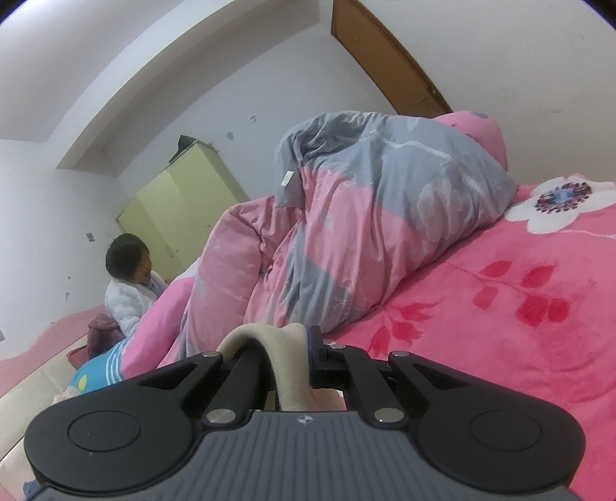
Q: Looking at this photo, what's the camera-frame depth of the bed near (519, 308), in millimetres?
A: 268 millimetres
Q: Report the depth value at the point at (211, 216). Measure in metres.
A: 2.169 metres
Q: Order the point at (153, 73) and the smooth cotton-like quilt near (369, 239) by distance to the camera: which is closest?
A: The smooth cotton-like quilt near (369, 239)
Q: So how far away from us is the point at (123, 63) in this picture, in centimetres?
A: 144.6 centimetres
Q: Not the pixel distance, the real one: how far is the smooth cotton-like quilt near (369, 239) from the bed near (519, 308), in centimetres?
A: 28.7 centimetres
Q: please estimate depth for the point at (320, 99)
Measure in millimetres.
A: 2277 millimetres
